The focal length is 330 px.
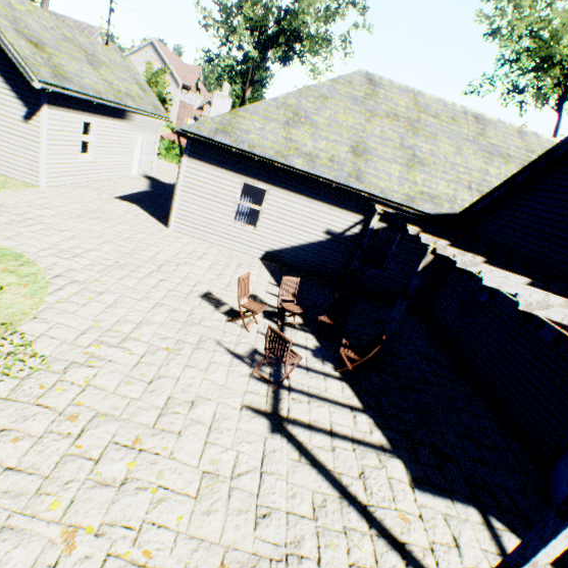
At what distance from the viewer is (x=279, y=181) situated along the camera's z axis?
11.3m

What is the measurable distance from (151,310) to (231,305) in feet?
6.78

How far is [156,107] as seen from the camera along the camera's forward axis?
1899cm

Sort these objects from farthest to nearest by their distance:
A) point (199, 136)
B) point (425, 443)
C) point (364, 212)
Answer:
point (364, 212), point (199, 136), point (425, 443)

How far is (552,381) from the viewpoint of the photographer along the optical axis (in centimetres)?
693

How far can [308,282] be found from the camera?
11672 millimetres

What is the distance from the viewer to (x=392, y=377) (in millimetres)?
7653

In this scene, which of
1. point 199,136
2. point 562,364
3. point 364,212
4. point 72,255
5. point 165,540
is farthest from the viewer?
point 364,212

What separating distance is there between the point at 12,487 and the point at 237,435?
2588 mm

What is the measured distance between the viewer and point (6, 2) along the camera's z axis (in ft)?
34.2

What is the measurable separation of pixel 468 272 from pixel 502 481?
3664 millimetres

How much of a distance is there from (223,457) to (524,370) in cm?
708

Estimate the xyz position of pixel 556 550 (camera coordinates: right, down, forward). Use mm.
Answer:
(2451, 2409, 3021)

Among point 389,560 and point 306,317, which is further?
point 306,317

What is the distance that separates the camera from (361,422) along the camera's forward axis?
5.87m

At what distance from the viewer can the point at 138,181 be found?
17645mm

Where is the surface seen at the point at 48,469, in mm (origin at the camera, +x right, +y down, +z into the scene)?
(-2595, 2042, 3411)

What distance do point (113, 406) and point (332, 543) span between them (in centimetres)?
330

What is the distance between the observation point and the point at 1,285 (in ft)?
19.5

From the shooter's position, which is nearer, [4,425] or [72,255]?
[4,425]

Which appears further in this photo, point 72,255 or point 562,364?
point 72,255

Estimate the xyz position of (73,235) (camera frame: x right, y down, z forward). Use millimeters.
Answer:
(-5918, -1369, 8909)

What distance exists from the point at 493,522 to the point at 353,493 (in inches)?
87.5
